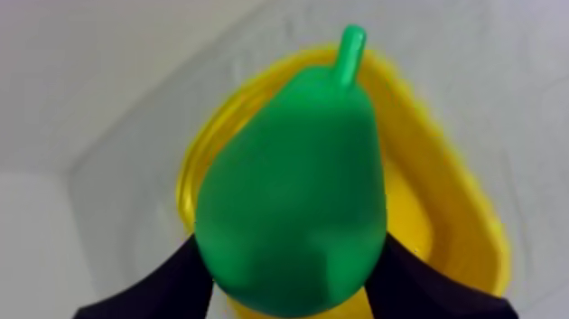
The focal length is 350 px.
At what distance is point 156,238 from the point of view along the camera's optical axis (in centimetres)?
41.9

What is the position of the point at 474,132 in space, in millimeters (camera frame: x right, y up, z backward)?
(175, 26, -288)

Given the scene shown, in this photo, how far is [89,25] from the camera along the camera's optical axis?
0.941 feet

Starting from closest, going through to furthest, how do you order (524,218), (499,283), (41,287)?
(499,283) < (524,218) < (41,287)

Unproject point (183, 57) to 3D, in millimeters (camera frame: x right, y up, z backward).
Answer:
(-123, 125, -403)

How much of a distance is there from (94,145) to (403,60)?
441 mm

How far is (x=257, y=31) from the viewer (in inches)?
15.33

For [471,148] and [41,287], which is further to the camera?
[41,287]

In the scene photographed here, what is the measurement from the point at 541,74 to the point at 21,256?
671mm

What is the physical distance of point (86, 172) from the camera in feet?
1.59

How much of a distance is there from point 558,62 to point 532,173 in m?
0.11

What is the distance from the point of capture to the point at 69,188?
1.651 feet

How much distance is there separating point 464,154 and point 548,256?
132 mm

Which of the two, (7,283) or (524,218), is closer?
(524,218)

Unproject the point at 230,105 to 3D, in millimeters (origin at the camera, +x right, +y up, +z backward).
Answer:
(-39, 39, -248)

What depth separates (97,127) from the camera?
447mm

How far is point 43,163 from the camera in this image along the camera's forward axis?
1.473ft

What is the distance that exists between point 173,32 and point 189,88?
3.00 inches

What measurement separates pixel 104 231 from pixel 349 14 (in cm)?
44.1

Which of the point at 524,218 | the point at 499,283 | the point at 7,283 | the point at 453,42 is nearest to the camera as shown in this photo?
the point at 499,283

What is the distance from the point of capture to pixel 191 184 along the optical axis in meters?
0.27

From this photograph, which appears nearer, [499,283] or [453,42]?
[499,283]

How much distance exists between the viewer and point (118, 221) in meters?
0.45
